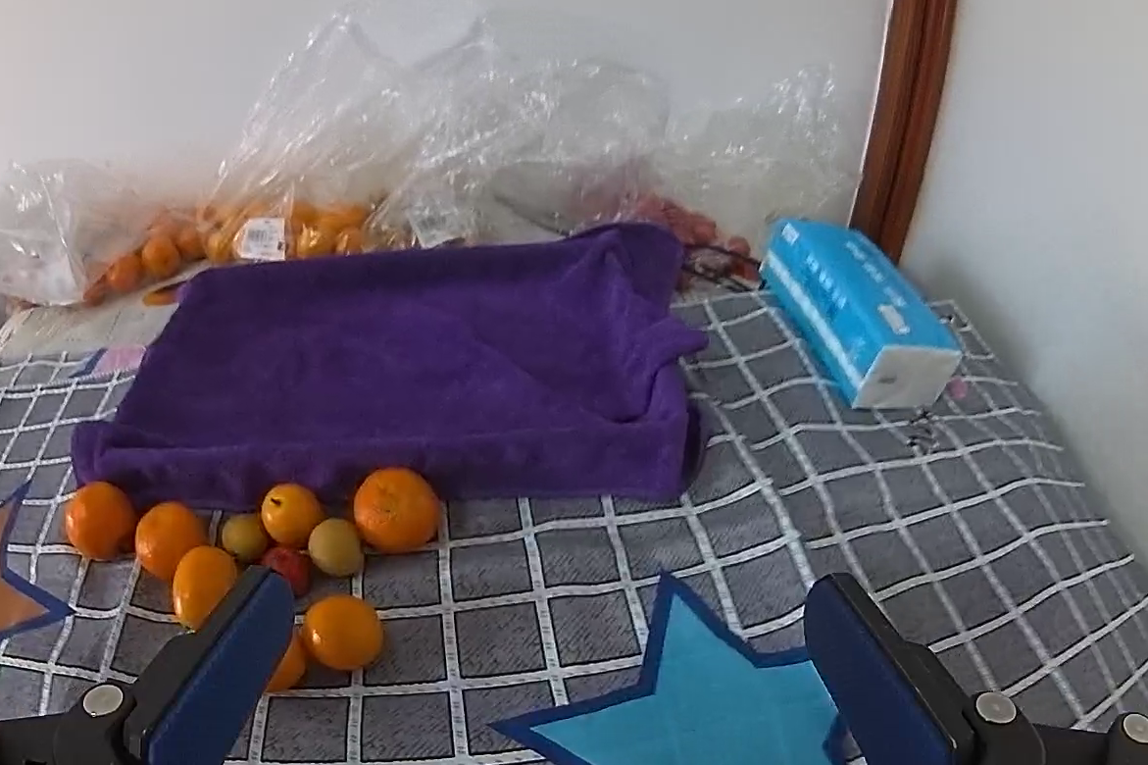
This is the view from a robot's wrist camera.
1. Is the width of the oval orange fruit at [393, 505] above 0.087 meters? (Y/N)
N
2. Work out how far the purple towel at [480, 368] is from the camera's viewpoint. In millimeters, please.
Approximately 383 millimeters.
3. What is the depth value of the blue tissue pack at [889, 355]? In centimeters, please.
33.0 centimeters.
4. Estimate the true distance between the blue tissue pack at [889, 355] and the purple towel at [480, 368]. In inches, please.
Looks like 10.2 inches.
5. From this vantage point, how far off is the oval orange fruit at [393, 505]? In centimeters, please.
Estimated at 27.3 centimeters.
